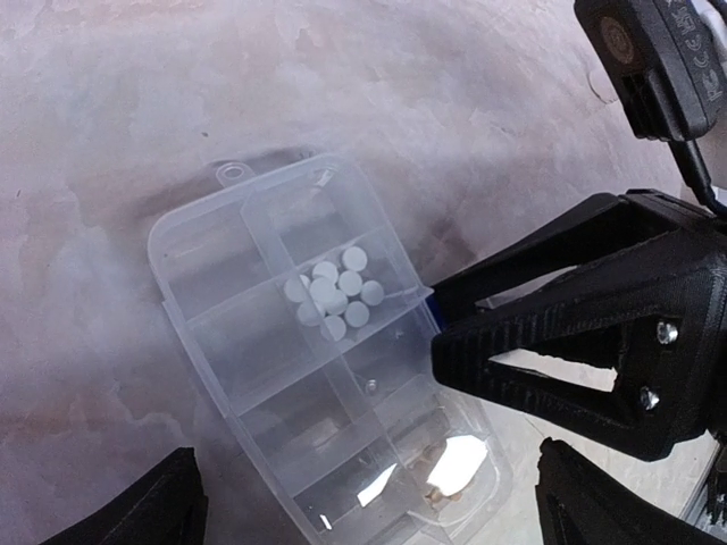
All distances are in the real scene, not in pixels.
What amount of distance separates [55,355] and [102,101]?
0.266ft

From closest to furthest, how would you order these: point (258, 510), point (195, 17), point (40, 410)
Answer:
point (40, 410) → point (258, 510) → point (195, 17)

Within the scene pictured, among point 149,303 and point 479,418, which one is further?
point 479,418

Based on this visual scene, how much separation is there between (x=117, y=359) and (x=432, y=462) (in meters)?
0.11

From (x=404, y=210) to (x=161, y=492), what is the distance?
120 mm

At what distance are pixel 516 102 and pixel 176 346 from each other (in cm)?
20.3

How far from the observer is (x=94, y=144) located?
0.331ft

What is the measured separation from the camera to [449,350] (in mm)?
108

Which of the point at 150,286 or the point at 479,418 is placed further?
the point at 479,418

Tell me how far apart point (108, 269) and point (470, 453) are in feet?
0.45

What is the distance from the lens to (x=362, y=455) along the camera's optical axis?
12.0 centimetres

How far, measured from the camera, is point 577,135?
22.5cm

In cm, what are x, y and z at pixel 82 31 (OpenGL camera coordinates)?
(-10.4, 8.9, -10.3)

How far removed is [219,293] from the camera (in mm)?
111

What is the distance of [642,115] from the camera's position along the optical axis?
0.294 feet

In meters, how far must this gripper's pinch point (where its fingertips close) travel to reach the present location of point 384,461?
0.03

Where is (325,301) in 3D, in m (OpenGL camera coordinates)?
(-0.012, -0.009, -0.125)

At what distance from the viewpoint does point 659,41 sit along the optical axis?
0.07m

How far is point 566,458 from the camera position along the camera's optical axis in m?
0.08

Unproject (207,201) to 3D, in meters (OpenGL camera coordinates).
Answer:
(-0.046, 0.021, -0.111)

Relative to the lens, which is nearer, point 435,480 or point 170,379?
point 170,379

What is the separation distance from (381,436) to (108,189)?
116mm

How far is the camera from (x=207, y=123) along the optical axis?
11.9cm

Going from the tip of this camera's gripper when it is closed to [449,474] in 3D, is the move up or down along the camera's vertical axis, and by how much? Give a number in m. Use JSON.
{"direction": "down", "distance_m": 0.023}

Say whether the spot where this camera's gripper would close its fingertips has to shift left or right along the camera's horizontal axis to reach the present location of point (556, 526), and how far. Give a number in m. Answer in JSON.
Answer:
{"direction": "right", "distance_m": 0.047}

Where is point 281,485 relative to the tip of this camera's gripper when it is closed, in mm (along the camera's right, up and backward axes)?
(-26, -12, -12)

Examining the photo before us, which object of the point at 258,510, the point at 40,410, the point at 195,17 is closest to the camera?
the point at 40,410
